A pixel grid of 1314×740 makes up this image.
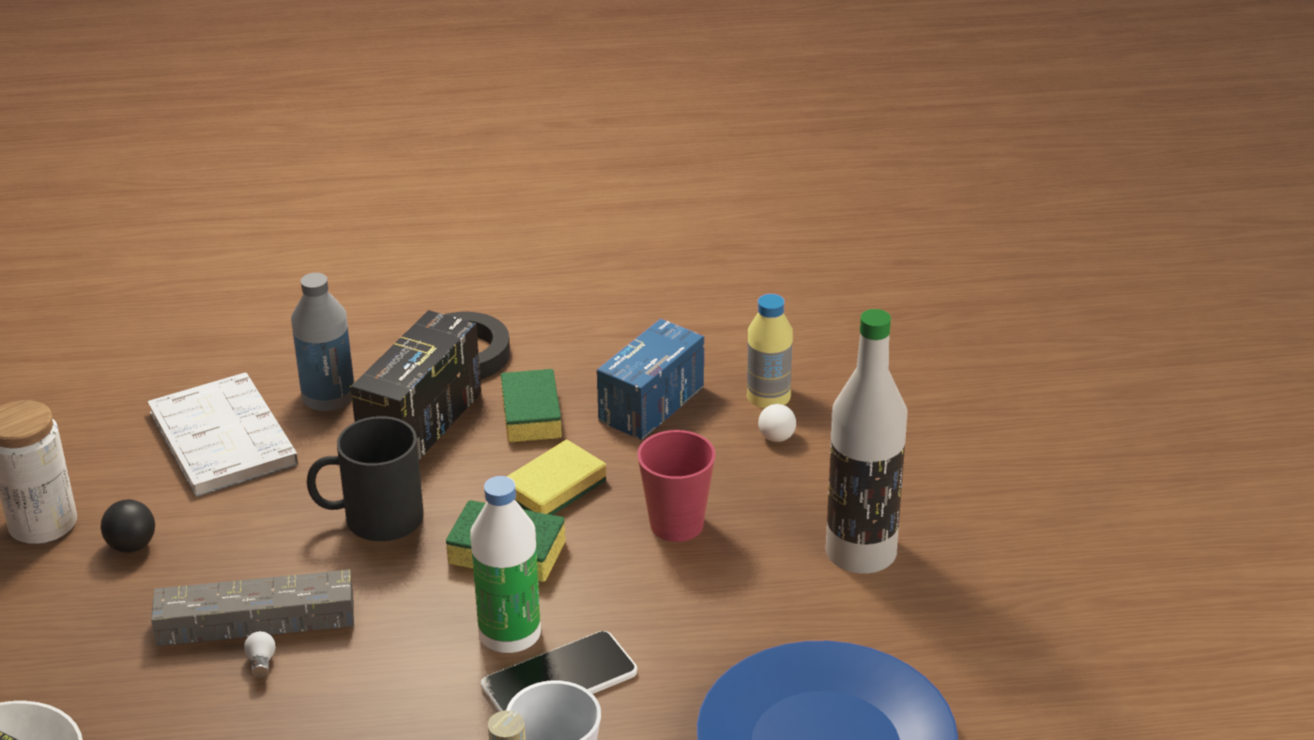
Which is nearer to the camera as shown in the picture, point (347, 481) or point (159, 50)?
point (347, 481)

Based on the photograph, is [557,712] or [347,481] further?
[347,481]

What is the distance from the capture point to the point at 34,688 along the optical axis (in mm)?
2078

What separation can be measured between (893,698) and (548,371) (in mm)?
628

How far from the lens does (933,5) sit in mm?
3286

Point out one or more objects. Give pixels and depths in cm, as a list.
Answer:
- jar [34,474]: 219.7 cm

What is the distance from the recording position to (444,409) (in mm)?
2393

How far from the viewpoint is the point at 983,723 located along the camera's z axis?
79.82 inches

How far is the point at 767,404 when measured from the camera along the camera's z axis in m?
2.436

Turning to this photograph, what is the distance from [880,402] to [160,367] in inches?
36.48

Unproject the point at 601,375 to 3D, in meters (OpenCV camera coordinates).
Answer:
(-0.063, 0.006, 2.379)

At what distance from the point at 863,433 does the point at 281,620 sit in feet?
2.035

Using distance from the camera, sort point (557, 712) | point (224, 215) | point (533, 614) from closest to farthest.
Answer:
point (557, 712) < point (533, 614) < point (224, 215)

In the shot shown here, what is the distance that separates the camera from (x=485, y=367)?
2486 mm

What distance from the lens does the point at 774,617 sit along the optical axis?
215.2 centimetres

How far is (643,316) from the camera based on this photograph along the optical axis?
2.597 m

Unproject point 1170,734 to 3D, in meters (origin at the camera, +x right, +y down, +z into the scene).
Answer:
(0.494, 0.351, 2.013)

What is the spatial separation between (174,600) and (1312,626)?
1.159 metres
